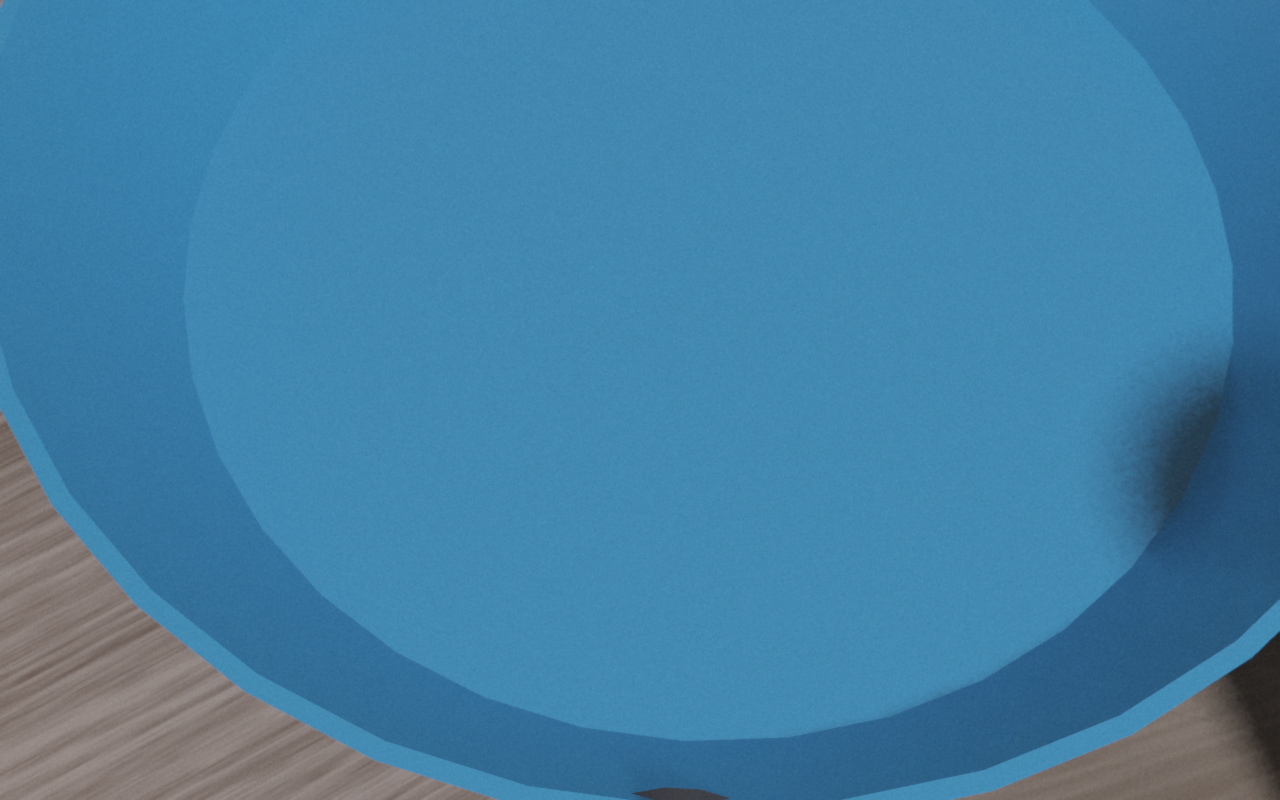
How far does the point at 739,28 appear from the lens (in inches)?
15.03

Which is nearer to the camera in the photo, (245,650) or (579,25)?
(245,650)

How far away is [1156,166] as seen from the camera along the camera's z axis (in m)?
0.365

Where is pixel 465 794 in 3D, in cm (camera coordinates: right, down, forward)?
(-2.7, 6.2, 31.3)

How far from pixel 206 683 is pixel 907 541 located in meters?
0.116

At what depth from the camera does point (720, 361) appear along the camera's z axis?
34.5 centimetres

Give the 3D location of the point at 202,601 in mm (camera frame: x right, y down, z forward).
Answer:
(-63, 29, 288)

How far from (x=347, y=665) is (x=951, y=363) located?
117 millimetres

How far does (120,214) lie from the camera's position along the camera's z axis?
1.128ft

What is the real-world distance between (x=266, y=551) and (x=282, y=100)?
9.5 centimetres

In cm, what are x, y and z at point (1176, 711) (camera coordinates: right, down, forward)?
(8.5, 4.9, 31.7)

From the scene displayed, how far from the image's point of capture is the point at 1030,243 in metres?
0.357

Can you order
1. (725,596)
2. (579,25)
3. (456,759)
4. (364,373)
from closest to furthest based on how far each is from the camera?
(456,759) < (725,596) < (364,373) < (579,25)

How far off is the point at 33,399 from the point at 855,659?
0.133 metres

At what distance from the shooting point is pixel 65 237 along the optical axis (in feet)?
1.081

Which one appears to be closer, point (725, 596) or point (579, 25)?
point (725, 596)

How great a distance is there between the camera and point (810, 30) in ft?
1.251

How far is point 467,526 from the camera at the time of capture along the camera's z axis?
1.083ft

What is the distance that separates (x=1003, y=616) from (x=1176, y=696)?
0.053 metres

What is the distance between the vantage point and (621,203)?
362mm

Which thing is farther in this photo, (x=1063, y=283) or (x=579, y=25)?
(x=579, y=25)

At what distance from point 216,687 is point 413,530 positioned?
4.0 centimetres

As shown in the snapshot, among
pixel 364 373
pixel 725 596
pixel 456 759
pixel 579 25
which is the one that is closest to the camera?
pixel 456 759
